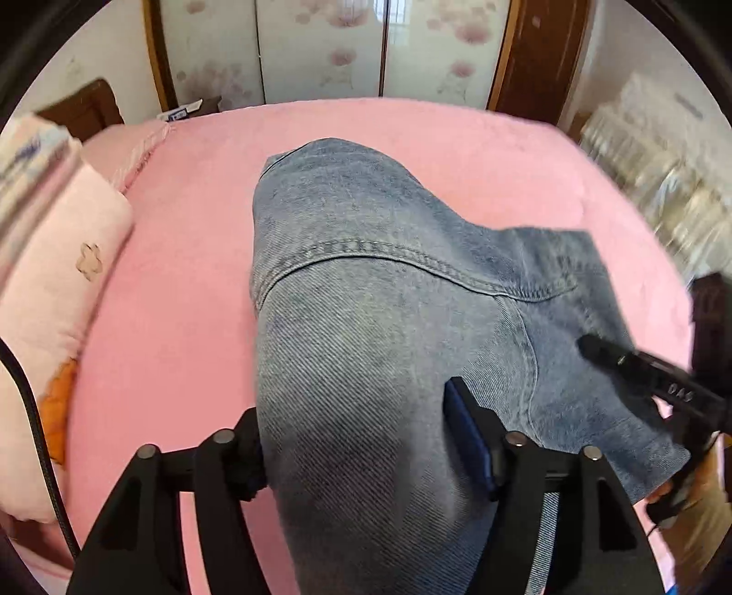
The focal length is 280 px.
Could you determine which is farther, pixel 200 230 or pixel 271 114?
pixel 271 114

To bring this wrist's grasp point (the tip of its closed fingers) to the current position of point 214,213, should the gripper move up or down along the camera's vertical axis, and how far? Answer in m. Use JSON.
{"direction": "up", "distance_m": 0.231}

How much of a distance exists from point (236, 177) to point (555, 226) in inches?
29.05

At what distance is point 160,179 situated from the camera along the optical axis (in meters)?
0.576

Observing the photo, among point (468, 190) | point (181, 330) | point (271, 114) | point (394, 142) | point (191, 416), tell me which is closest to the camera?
point (191, 416)

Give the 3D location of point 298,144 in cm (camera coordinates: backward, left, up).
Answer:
(-63.3, 17.4, 43.7)

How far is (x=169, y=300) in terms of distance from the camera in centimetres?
38.1

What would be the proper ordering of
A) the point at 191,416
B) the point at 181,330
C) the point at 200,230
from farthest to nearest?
the point at 200,230 > the point at 181,330 > the point at 191,416

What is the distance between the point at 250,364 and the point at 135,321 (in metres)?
0.243

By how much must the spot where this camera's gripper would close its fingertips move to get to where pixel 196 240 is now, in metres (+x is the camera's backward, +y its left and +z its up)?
(-0.318, 0.316, 0.166)

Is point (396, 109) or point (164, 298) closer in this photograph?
point (164, 298)

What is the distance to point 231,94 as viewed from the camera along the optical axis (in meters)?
1.166

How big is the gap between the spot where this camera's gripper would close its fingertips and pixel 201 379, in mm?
294

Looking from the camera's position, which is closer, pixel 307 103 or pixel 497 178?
pixel 497 178

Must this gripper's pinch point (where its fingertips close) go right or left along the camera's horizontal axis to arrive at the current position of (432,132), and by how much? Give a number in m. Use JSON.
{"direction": "right", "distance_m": 0.199}

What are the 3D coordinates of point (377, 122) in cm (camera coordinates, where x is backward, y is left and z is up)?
(-71.8, -3.6, 57.2)

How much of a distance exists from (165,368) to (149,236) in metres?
0.330

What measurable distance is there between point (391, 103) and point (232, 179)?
0.667m

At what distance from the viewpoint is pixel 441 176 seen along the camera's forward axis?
0.565 m

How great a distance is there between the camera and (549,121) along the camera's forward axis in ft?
5.795

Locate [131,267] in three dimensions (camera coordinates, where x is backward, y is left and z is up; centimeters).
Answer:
(-41.6, 46.9, 8.7)

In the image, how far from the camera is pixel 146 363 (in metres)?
0.324

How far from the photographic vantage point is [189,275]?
407 mm

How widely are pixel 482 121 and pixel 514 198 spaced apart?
0.506 meters

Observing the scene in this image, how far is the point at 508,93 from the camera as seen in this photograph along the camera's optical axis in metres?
1.608

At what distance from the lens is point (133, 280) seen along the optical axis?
15.72 inches

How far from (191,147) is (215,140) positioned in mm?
91
